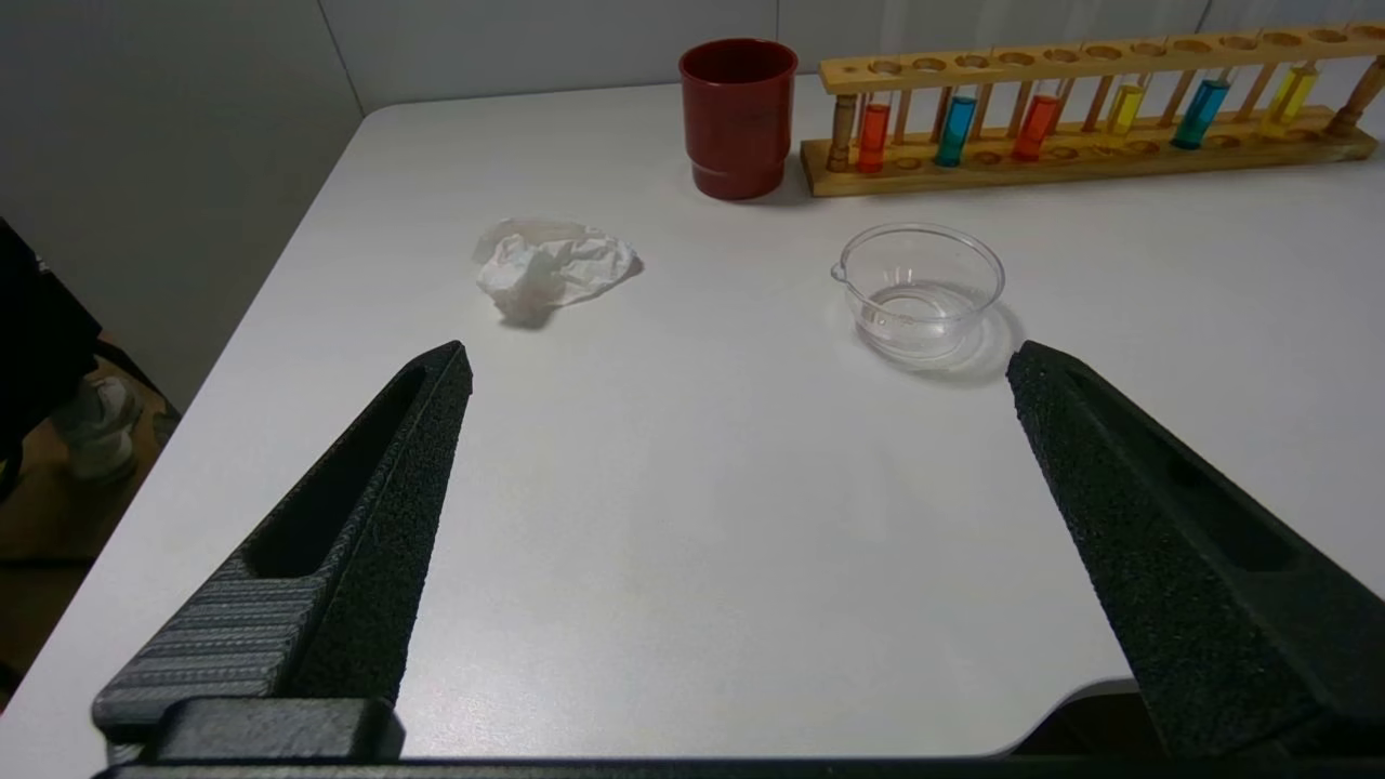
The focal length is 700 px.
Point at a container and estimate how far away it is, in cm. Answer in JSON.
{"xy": [921, 274], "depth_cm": 44.3}
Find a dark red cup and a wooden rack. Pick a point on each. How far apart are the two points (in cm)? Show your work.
Dark red cup: pixel (728, 153), depth ≈ 49.0 cm
Wooden rack: pixel (1324, 139), depth ≈ 49.9 cm
Offset in the image plane ≈ 43.1 cm
Depth offset = 49.9 - 49.0 = 0.9 cm
Straight-line distance = sqrt(offset in the image plane^2 + depth offset^2) = sqrt(43.1^2 + 0.9^2) = 43.1 cm
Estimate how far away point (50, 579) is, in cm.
127.1
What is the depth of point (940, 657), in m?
0.275
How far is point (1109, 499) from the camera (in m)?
0.094
